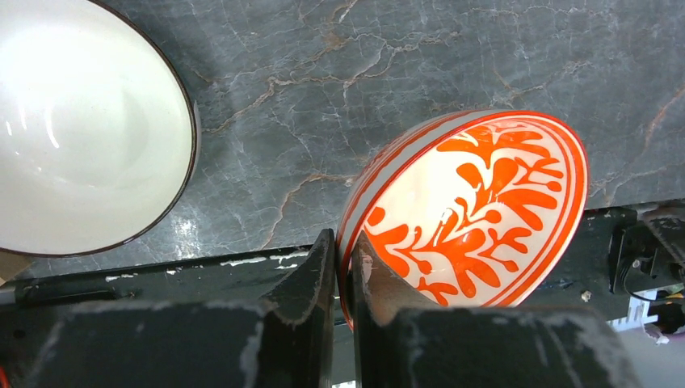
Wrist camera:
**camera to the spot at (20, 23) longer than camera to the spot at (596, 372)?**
Yep.

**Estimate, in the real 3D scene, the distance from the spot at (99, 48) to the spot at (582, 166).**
8.5 inches.

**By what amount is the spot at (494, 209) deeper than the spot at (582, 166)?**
1.6 inches.

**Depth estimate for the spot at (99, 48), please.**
6.3 inches.

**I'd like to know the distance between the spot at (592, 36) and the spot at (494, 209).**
7.8 inches.

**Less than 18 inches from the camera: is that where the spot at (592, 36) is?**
Yep.

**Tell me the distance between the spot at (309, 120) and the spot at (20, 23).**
5.6 inches.

